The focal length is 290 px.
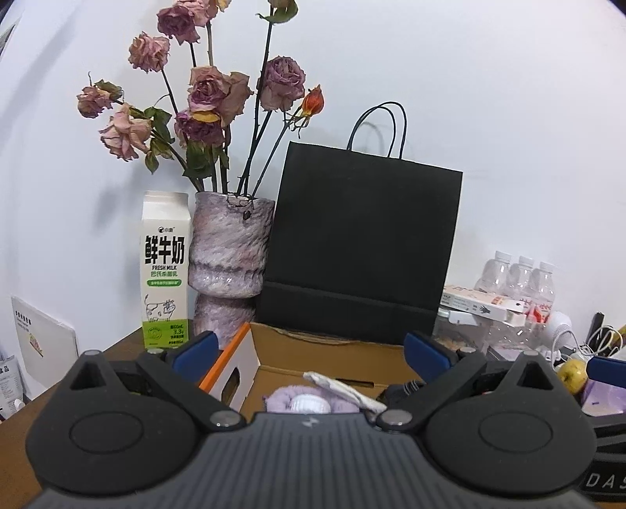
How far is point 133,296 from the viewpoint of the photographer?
0.56 meters

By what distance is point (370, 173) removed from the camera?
0.38 m

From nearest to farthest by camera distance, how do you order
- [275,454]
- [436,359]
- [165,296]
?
[275,454], [436,359], [165,296]

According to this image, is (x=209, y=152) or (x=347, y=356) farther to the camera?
(x=347, y=356)

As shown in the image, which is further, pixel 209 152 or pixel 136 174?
pixel 136 174

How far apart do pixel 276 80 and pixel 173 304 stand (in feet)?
1.09

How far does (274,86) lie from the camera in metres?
0.30

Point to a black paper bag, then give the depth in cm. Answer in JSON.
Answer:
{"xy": [360, 247], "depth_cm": 39.3}

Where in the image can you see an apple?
(573, 374)

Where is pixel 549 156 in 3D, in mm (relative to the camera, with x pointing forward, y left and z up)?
(439, -512, 224)

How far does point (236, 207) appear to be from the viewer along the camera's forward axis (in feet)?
1.26

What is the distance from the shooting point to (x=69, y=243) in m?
0.56

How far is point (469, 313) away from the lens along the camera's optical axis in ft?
1.27

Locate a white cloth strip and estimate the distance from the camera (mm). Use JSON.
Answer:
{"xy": [344, 388], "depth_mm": 258}

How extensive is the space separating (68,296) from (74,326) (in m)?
0.09

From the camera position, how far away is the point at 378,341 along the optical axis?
40.3cm

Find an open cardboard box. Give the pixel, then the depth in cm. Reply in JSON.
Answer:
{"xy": [333, 349], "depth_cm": 38.8}

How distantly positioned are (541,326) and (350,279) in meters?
0.42

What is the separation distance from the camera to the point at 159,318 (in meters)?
0.38

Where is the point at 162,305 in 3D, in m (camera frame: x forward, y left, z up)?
(0.381, 0.217, -0.065)

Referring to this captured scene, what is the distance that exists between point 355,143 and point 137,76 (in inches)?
20.73

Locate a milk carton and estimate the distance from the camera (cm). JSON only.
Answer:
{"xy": [166, 270], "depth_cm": 37.5}
